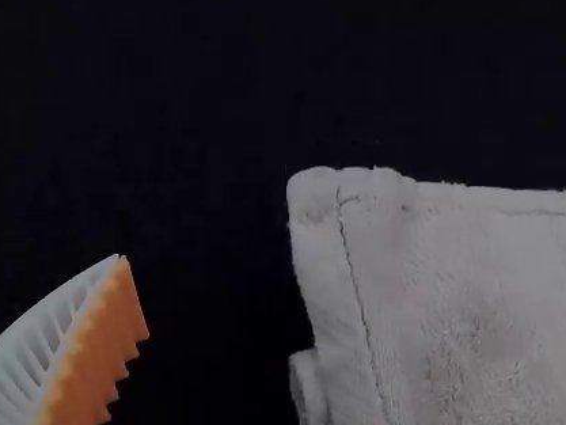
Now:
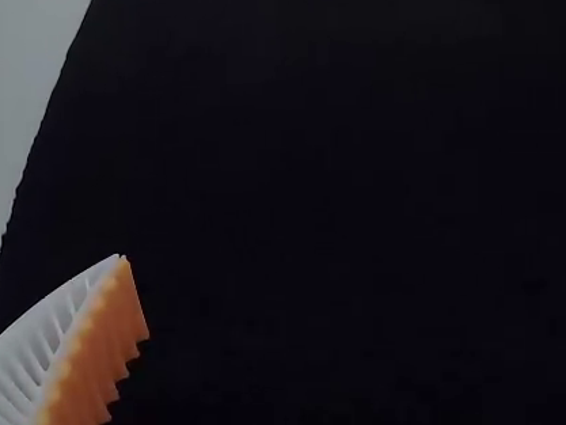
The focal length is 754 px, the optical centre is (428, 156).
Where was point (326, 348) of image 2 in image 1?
[54, 107]
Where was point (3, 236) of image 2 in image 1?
out of view
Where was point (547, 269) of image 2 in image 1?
out of view
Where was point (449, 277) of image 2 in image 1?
[208, 10]
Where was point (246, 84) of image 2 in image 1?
out of view
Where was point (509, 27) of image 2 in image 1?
out of view
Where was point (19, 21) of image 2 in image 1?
out of view
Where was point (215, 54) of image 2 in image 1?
out of view
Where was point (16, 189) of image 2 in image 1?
out of view
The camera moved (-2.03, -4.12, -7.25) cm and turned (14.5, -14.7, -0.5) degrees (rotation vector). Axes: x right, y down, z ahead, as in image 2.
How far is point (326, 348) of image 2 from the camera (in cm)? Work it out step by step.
Same point in image 1: (54, 107)
Lens distortion: too large to triangulate
Estimated depth ≈ 31.4 cm
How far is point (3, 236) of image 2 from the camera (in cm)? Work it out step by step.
Same point in image 1: out of view, so can't triangulate
Estimated depth ≈ 35.6 cm
